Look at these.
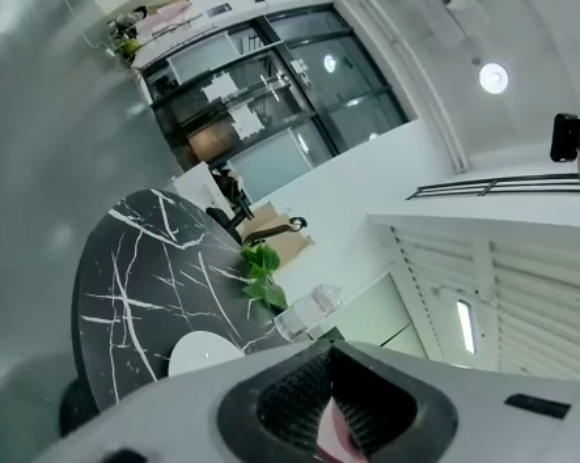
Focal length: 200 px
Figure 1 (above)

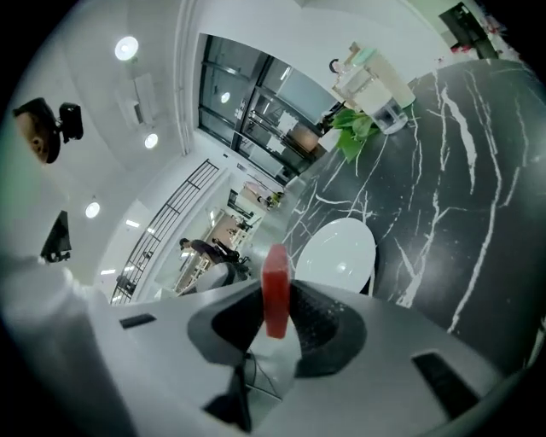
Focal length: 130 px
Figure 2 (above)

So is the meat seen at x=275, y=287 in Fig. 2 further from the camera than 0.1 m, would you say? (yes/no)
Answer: no
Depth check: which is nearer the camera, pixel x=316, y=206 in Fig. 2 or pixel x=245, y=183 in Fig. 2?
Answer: pixel x=316, y=206 in Fig. 2
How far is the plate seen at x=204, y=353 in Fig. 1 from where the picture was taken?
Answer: 0.19 m
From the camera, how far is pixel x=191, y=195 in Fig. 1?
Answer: 2.68 m
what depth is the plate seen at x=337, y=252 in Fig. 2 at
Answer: 0.19 m
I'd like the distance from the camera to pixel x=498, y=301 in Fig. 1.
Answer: 1.54 m
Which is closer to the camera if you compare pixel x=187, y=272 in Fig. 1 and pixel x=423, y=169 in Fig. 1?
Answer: pixel x=187, y=272 in Fig. 1
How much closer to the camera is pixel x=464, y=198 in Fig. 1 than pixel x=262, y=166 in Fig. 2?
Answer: 2.95 m
